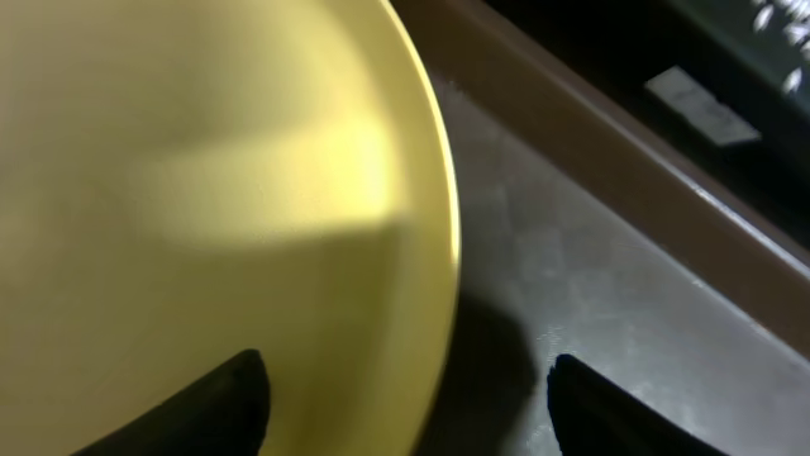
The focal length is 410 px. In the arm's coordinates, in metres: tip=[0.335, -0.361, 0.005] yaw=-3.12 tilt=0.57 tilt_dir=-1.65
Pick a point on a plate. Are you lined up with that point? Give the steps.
Plate: pixel (215, 190)
Spot straight below the gripper: (404, 374)
Offset right in the image ≈ -0.047 m
Offset up in the image ≈ 0.043 m
Image right, in the arm's axes = (cos(yaw), sin(yaw)) = (cos(-3.12), sin(-3.12)) = (-1.000, -0.022)
Image up, in the arm's axes = (-sin(yaw), cos(yaw)) = (0.022, -1.000)
Move = offset right × image right + offset up × image up = -0.047 × (-1.000, -0.022) + 0.043 × (0.022, -1.000) = (0.048, -0.042) m
Goal = tip + move = (0.335, -0.361) + (0.048, -0.042) = (0.383, -0.403) m
Length of the move = √(0.048² + (-0.042)²) = 0.064 m
Lined up (within 0.02 m)? 0.064 ≥ 0.02, so no
